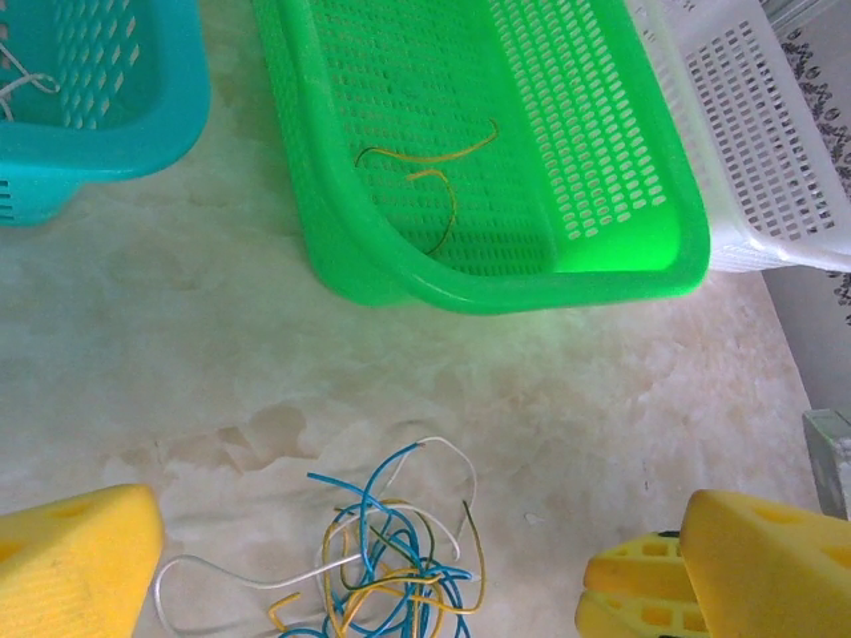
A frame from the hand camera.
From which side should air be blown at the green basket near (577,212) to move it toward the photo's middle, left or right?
right

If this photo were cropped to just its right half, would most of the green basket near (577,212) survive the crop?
yes

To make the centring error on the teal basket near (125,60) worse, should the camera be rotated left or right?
right

